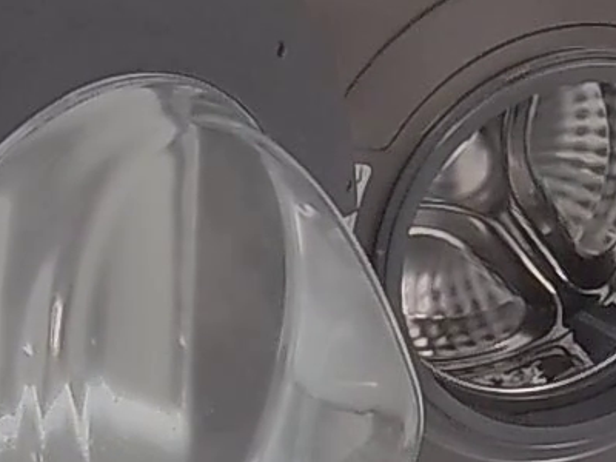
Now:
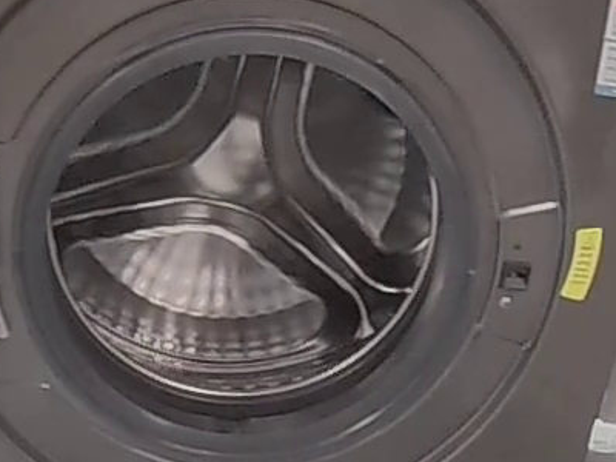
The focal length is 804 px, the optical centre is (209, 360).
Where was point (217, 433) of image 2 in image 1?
[503, 427]
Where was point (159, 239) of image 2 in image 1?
hidden
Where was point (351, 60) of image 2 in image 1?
out of view
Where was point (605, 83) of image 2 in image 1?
out of view
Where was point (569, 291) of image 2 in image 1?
out of view
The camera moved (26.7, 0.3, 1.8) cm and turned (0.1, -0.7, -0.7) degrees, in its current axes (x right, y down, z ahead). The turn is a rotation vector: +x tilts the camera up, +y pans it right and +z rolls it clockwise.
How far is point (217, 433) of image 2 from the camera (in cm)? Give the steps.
Match in image 1: (503, 427)
Lens distortion: too large to triangulate
Estimated depth ≈ 63.4 cm
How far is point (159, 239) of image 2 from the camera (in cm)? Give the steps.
Match in image 1: hidden, so can't triangulate
Estimated depth ≈ 86.9 cm
